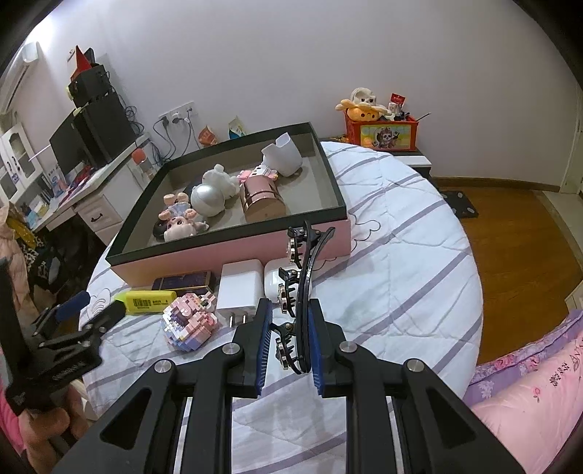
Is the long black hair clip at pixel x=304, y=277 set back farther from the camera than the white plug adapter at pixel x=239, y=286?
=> No
